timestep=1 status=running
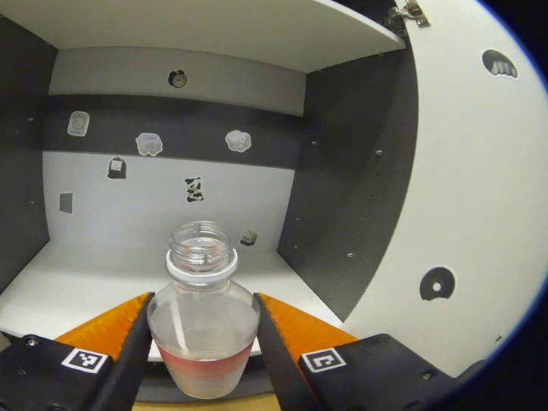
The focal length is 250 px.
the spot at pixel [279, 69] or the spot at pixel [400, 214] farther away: spot at pixel [279, 69]
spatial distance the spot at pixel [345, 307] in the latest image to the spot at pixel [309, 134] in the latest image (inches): 13.2
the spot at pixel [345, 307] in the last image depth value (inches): 11.8
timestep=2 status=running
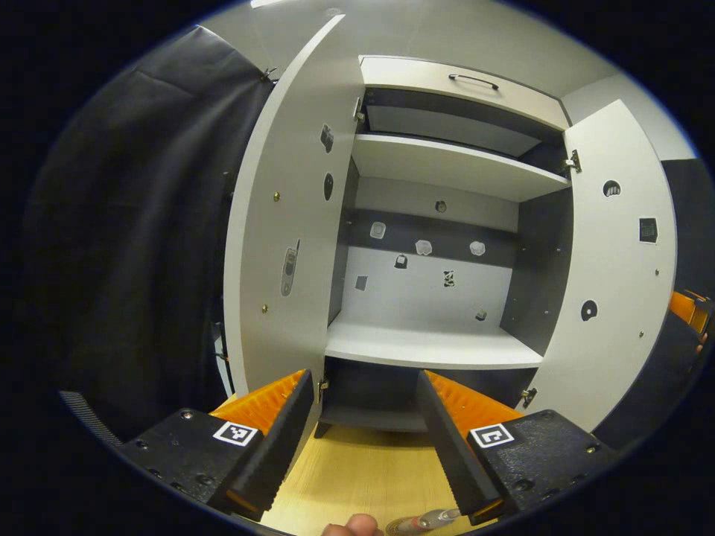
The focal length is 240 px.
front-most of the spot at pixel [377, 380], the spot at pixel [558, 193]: spot at pixel [558, 193]
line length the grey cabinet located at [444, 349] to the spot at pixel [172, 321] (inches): 28.7
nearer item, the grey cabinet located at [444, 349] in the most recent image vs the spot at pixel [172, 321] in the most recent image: grey cabinet located at [444, 349] in the most recent image
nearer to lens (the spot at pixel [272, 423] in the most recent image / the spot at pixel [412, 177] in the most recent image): spot at pixel [272, 423] in the most recent image
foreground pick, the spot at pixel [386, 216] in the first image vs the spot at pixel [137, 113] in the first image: spot at pixel [386, 216] in the first image
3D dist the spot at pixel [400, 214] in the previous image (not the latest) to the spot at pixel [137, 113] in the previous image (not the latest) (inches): 16.6
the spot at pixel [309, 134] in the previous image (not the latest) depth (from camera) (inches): 17.2
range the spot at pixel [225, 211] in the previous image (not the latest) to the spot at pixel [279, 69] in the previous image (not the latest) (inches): 13.1
